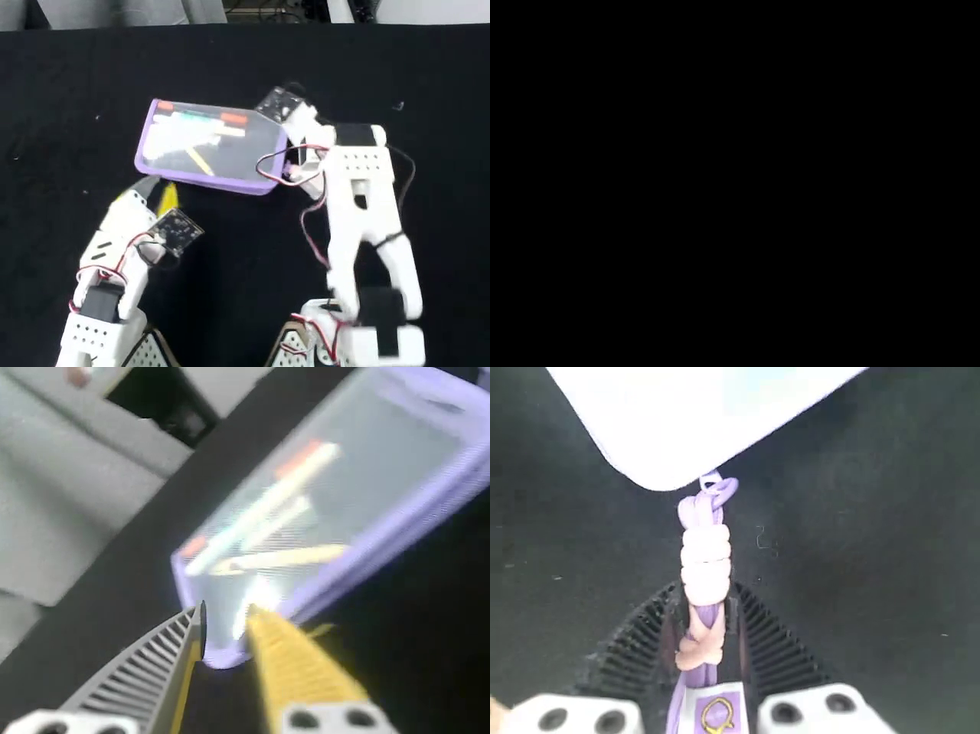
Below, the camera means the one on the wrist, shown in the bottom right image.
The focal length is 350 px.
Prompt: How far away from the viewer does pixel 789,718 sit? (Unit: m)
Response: 0.077

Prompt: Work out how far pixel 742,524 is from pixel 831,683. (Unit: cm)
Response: 12.0

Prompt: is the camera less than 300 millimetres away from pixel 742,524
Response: yep

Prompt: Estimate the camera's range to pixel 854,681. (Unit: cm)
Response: 23.7

